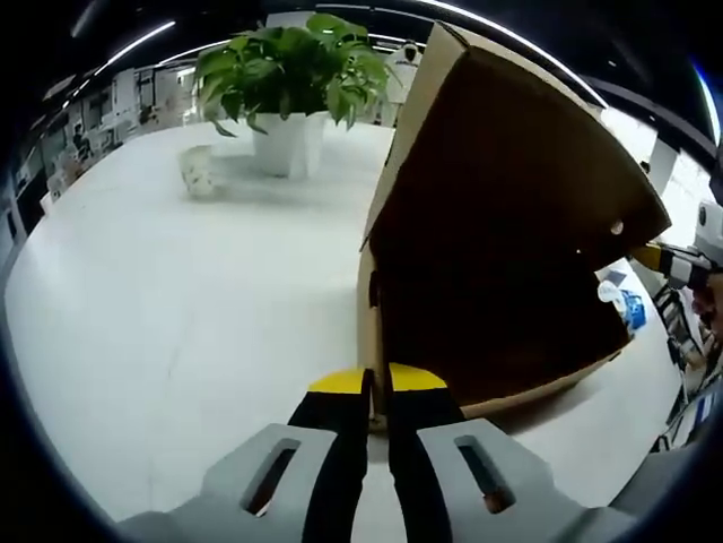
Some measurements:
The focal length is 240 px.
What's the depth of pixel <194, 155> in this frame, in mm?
296 millimetres
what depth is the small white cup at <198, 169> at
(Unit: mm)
305 millimetres
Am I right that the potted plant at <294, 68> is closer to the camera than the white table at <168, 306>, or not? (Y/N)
N
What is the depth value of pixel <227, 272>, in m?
0.240 metres
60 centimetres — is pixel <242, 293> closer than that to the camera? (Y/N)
Y
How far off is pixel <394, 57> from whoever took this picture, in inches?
70.8 inches
